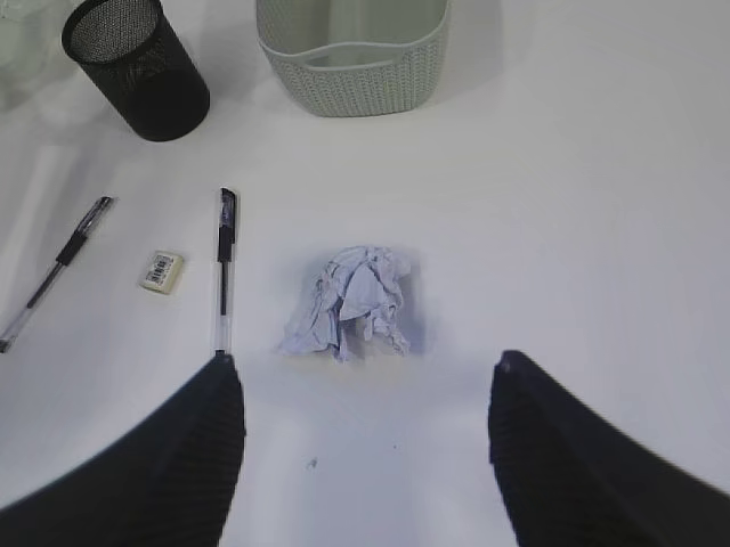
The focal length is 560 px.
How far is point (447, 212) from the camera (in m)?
0.445
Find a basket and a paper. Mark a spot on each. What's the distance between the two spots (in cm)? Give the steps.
Basket: pixel (350, 57), depth ≈ 41.4 cm
Paper: pixel (356, 287), depth ≈ 38.9 cm
Offset across the image ≈ 16.8 cm
Depth offset = 41.4 − 38.9 = 2.5 cm
Straight-line distance = √(offset across the image² + depth offset²) = √(16.8² + 2.5²) = 17.0 cm
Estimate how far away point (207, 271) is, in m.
0.456
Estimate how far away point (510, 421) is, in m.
0.105
